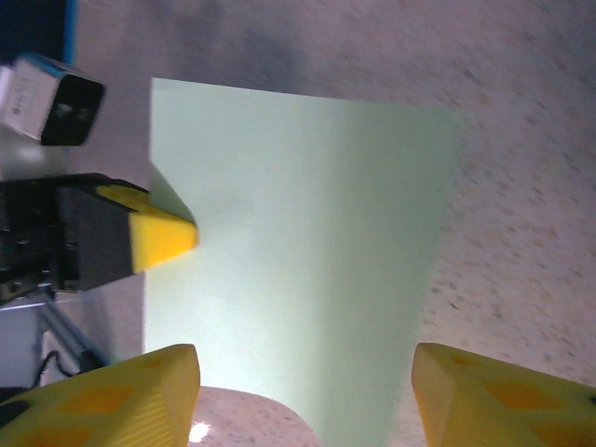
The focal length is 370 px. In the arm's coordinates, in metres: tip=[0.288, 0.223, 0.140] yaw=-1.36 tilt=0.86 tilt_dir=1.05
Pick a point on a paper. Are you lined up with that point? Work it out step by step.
Paper: at (313, 196)
Spot straight below the gripper: (462, 305)
Gap right in the picture ≈ -0.070 m
Gap up in the picture ≈ 0.061 m
Picture right, in the arm's axes = (cos(yaw), sin(yaw)) = (cos(-1.36), sin(-1.36)) = (0.209, -0.978)
Picture up, in the arm's axes = (-sin(yaw), cos(yaw)) = (0.978, 0.209)
Move = gap right × picture right + gap up × picture up = -0.070 × (0.209, -0.978) + 0.061 × (0.978, 0.209) = (0.045, 0.081) m
Goal = tip + move = (0.288, 0.223) + (0.045, 0.081) = (0.333, 0.304) m
Length of the move = √(0.045² + 0.081²) = 0.093 m
Lined up (within 0.02 m)? 0.093 ≥ 0.02, so no
